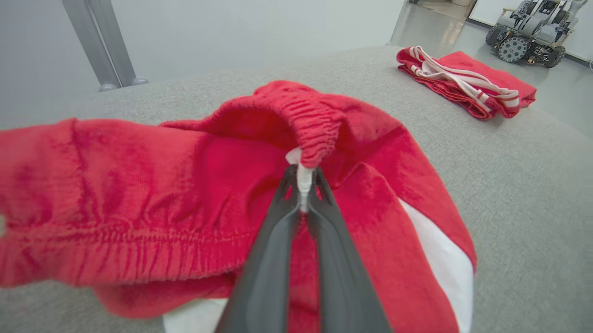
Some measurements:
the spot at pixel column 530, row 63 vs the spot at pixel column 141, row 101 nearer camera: the spot at pixel column 141, row 101
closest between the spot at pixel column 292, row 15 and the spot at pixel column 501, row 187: the spot at pixel column 501, row 187
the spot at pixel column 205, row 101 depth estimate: 0.24 m
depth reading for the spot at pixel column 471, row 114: 0.30 m
